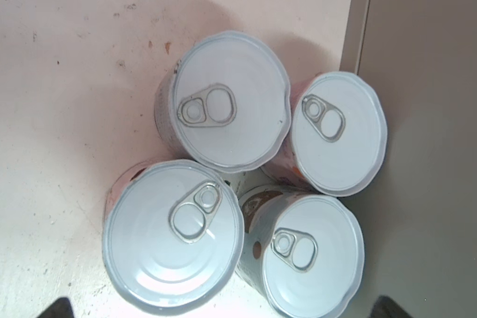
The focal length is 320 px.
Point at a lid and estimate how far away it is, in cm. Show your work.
Pixel: (171, 248)
Edge pixels: (115, 204), (232, 272)
Apparent size = sqrt((232 - 115)^2 + (272 - 204)^2) = 135 px
Physical size ≈ 7.2 cm
Depth = focal length * physical size / apparent size = 320 * 7.2 / 135 = 17.1 cm
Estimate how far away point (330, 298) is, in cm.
19.6
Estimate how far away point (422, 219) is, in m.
0.19
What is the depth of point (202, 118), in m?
0.17
